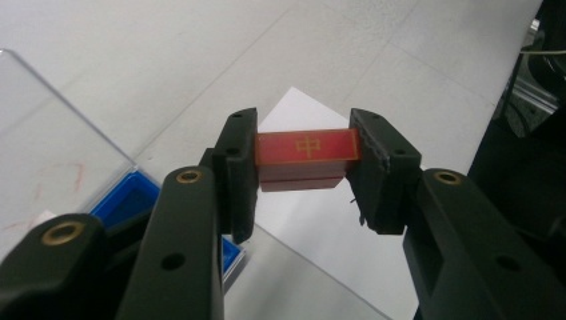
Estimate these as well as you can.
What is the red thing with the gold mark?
A small rectangular block
The small red block located at (307, 158) and the point at (406, 142): distance? Use a full sentence.
The 3D distance between the small red block located at (307, 158) and the point at (406, 142) comes to 3.2 centimetres.
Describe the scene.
A dark gripper is holding a small red block with a gold mark on it above a pale, tiled-looking surface. A white sheet lies beneath it, and part of a blue object with a clear panel is at the left. The right side is dark, with some cables or metal parts near the top corner.
Give the depth of the small red block located at (307, 158) relative to the camera. Use a full sentence.
Relative to the camera, the small red block located at (307, 158) sits at a depth of 9.9 centimetres.
Distance from camera to the point at (76, 168): does it exceed 12 centimetres? (yes/no)
yes
is the point at (459, 50) more distant from the lens than the point at (199, 283)
(yes/no)
yes
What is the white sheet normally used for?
A sheet of paper like this is normally used for writing, drawing or printing on.
